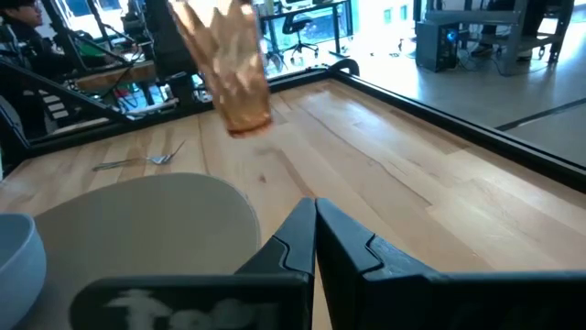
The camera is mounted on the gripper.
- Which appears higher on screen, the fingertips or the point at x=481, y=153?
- The point at x=481, y=153
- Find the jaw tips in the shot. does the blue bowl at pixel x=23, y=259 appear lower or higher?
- Lower
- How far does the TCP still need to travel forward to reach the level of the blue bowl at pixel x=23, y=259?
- Approx. 10.3 cm
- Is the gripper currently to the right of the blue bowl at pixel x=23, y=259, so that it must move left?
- Yes
